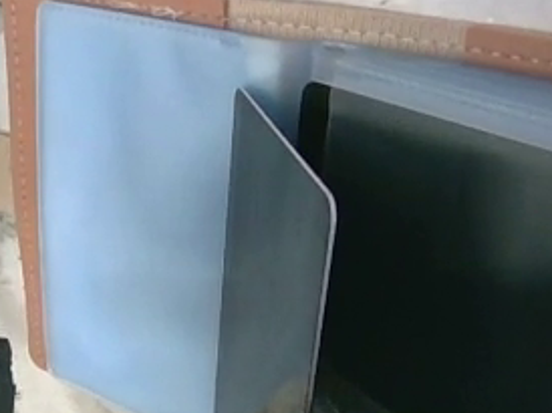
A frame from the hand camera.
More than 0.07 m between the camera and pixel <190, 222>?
yes

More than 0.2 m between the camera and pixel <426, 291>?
no

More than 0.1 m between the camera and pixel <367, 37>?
yes

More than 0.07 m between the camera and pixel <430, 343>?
yes

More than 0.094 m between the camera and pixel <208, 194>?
yes

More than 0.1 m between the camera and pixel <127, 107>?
yes

